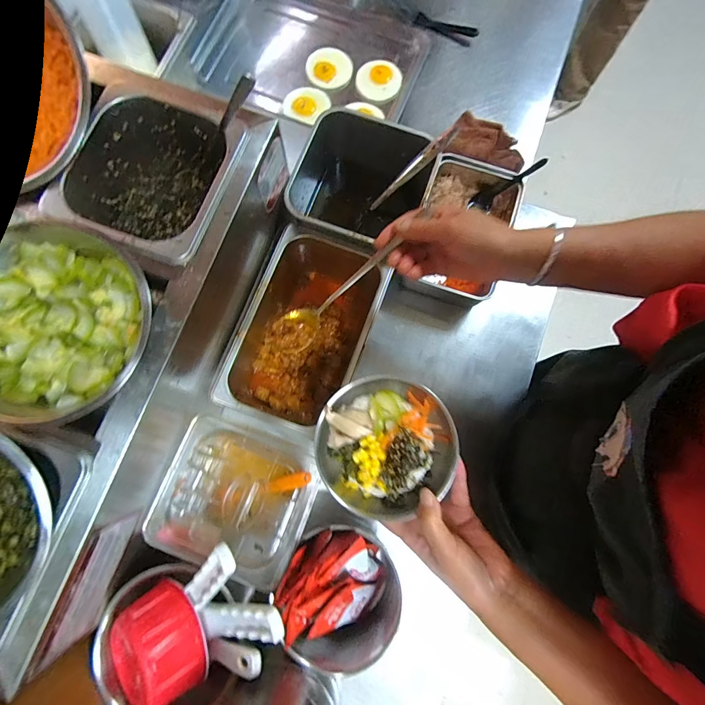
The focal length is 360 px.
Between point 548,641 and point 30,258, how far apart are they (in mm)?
579

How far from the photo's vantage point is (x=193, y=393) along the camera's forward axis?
1.521 feet

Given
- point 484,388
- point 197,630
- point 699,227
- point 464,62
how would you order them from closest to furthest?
point 699,227, point 197,630, point 484,388, point 464,62

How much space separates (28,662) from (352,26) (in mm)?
1016

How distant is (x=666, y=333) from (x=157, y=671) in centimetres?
56.1

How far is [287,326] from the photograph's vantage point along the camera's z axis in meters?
0.39

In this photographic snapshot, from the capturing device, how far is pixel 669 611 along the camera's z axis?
198 millimetres

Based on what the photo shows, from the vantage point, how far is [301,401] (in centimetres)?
51.2

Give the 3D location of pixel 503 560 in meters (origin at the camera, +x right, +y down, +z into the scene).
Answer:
(0.138, 0.189, 0.332)

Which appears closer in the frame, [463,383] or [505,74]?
[463,383]

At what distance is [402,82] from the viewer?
69.2 cm

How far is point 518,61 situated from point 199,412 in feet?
2.84

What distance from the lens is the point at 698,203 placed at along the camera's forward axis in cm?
176.7

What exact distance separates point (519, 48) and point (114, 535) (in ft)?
3.37

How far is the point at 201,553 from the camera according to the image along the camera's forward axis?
411 millimetres

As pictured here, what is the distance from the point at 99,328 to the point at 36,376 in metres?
0.07

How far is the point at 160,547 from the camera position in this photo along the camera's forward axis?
0.41m

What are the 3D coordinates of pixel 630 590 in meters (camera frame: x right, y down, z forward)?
(0.176, 0.150, 0.230)

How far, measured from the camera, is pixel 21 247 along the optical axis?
0.35m

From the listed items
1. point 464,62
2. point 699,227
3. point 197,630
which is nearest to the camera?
point 699,227

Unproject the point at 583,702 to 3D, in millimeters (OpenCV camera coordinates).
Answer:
(179, 272, 283)

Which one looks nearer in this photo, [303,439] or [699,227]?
[699,227]

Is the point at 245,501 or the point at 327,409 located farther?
the point at 245,501
